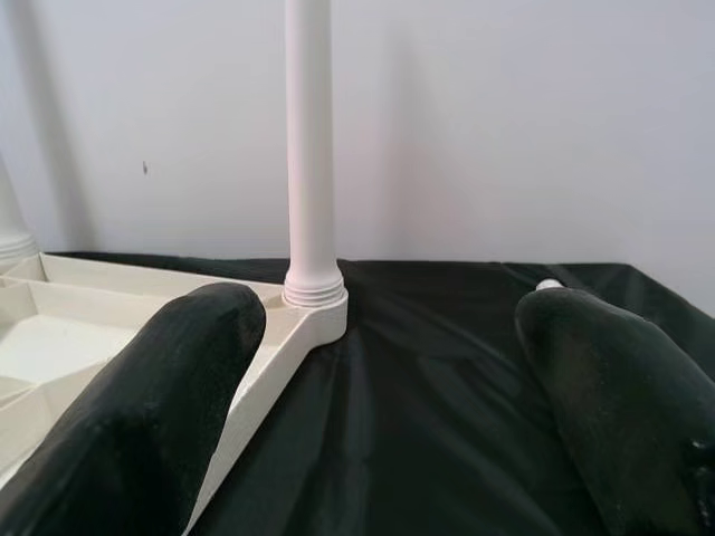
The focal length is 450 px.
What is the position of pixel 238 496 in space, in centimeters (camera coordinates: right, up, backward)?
(-5.5, -11.0, -21.1)

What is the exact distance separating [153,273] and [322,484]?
0.886 ft

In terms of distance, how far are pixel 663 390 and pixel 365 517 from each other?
0.564ft

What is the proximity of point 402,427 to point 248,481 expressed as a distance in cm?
9.0

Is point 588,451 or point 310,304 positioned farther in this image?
point 310,304

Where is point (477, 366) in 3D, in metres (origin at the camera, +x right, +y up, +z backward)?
(0.087, -0.075, -0.320)

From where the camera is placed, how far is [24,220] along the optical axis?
44.9cm

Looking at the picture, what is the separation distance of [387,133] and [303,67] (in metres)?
0.17

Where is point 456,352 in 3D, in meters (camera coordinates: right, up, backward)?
(0.076, -0.068, -0.339)

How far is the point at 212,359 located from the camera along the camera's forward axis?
74mm

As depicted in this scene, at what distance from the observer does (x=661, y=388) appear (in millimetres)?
64

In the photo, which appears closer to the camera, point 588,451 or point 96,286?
point 588,451

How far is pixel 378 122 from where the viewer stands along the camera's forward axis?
17.62 inches

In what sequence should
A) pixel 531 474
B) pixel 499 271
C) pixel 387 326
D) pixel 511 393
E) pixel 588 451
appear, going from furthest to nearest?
pixel 499 271
pixel 387 326
pixel 511 393
pixel 531 474
pixel 588 451

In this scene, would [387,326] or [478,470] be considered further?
[387,326]

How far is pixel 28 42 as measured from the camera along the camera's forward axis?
449 millimetres

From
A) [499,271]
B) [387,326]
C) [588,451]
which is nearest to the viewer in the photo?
[588,451]

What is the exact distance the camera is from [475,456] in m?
0.24

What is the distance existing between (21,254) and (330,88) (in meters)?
0.34

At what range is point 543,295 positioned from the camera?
0.314 ft

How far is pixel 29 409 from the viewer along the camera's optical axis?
0.24 metres

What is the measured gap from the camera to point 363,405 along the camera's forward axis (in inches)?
10.95

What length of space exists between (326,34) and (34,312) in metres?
0.33
